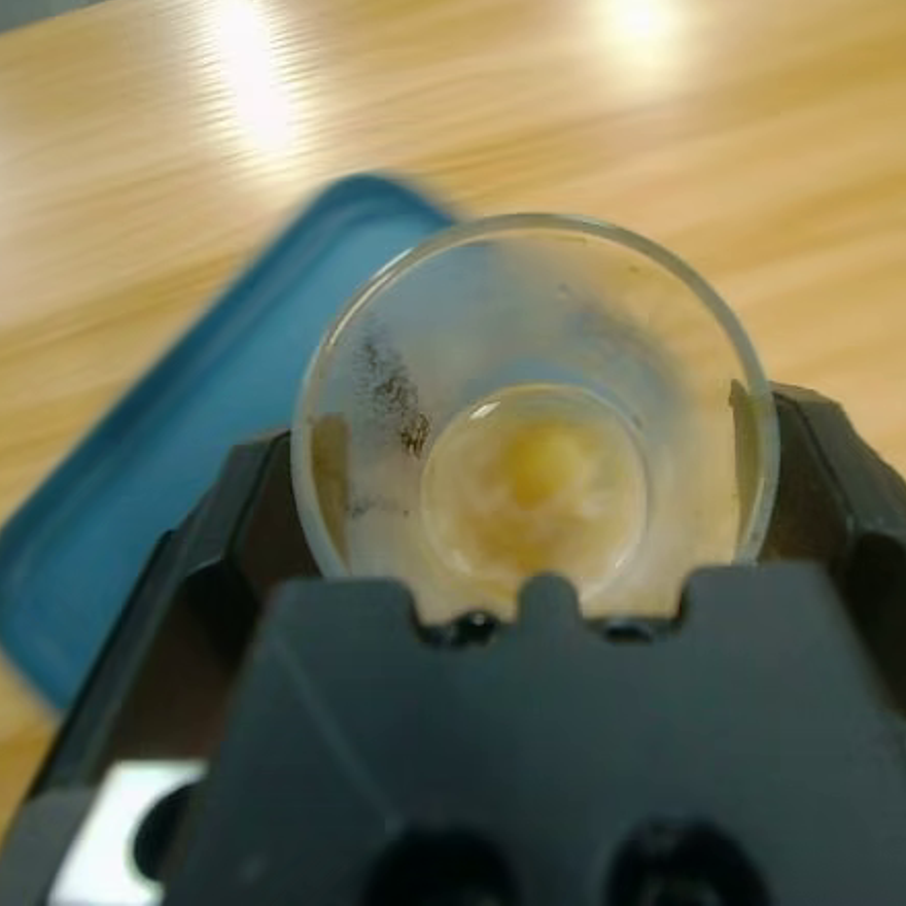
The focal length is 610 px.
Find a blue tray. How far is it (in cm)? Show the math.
Position in the image: (66, 561)
Edge pixels: (7, 651), (384, 177)
Size in pixels = √((384 - 7)² + (651 - 177)²) = 606 px
Actual size ≈ 22.9 cm
Distance = focal length · actual size / size in pixels = 610 · 22.9 / 606 = 23.1 cm
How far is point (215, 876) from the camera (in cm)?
4.0
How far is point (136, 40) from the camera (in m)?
0.27
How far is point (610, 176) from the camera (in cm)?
25.5
